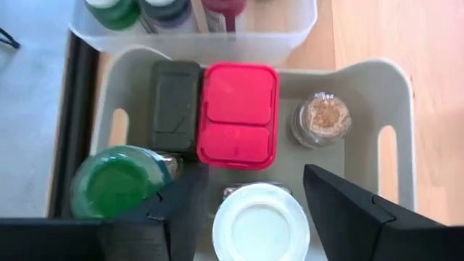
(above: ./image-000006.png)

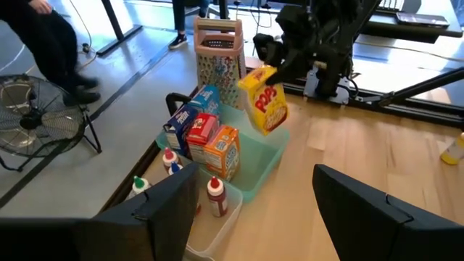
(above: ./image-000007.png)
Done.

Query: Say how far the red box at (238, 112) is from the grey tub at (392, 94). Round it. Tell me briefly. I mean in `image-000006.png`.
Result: Straight line: 4 in.
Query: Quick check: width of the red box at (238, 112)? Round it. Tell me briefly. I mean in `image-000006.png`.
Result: roughly 2 in
